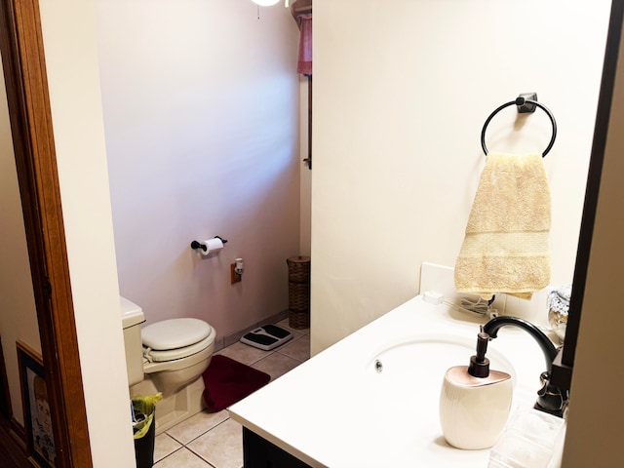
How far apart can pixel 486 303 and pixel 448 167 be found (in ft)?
1.46

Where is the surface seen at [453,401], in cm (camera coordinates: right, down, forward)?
(24, 29, 75)

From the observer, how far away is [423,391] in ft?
3.78

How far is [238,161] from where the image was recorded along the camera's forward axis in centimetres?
291

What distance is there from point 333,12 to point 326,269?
95 cm

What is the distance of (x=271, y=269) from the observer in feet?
11.0

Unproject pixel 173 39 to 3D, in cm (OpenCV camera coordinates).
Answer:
(-77, -108, 242)

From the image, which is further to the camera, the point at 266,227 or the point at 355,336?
the point at 266,227

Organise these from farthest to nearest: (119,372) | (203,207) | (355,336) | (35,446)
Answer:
(203,207), (35,446), (119,372), (355,336)

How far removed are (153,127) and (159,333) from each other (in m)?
1.11

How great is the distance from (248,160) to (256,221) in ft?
1.45

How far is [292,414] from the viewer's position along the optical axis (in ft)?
2.82

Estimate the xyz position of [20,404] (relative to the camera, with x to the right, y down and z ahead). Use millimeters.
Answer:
(-1304, 762, 1958)

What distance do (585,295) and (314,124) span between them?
146 centimetres

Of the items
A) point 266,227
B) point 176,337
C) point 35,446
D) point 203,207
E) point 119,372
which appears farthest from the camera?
point 266,227

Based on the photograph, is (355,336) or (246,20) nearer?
(355,336)

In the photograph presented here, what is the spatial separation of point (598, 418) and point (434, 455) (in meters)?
0.52

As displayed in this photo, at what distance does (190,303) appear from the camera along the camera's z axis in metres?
2.76

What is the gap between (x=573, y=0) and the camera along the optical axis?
43.7 inches

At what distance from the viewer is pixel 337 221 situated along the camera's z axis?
169 centimetres

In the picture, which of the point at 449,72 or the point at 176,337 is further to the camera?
the point at 176,337

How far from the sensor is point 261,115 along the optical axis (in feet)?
9.89

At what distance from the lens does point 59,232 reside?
49.9 inches
